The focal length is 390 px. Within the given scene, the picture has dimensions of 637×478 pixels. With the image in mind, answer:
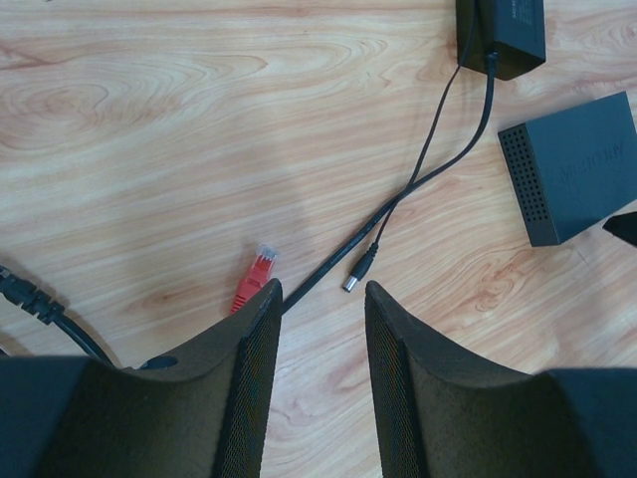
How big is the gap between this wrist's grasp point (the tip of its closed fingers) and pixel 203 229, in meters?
0.09

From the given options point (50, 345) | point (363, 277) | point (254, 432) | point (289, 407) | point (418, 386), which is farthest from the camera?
point (363, 277)

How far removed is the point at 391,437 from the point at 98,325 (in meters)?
0.15

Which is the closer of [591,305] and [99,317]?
[99,317]

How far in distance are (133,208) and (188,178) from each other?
0.102 ft

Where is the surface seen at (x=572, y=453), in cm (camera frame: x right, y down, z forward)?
(2.1, 1.8, 3.2)

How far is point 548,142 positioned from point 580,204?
0.195 ft

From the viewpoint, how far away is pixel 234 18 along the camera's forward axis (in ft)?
0.73

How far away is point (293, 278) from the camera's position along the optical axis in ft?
0.74

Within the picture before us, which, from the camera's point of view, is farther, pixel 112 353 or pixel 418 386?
pixel 112 353

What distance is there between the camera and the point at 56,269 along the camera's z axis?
0.17 metres

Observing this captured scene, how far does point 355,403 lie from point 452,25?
289 millimetres

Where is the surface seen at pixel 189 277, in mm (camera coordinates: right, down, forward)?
(-70, 18, 200)

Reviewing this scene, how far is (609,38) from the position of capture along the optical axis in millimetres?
408

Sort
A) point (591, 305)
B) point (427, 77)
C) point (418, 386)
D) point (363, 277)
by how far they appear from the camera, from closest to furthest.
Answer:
1. point (418, 386)
2. point (363, 277)
3. point (427, 77)
4. point (591, 305)

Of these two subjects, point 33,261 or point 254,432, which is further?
point 33,261

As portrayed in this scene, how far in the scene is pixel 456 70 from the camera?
29.5 cm

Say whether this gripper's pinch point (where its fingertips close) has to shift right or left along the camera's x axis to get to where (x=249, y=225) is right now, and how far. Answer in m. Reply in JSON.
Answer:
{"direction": "left", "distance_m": 0.041}

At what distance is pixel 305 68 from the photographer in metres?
0.24

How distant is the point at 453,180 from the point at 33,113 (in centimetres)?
25.6

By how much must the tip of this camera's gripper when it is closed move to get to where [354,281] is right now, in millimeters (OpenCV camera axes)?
(19, 4, 88)

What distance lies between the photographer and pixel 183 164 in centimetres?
20.3

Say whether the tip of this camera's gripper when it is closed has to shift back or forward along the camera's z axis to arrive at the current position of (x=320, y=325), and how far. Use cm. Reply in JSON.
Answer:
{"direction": "forward", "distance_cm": 8.2}

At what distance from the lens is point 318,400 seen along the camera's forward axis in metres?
0.23

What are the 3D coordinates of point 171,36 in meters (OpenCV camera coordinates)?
(-0.082, -0.110, 0.206)

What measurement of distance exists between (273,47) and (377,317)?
0.610 feet

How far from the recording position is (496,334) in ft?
0.97
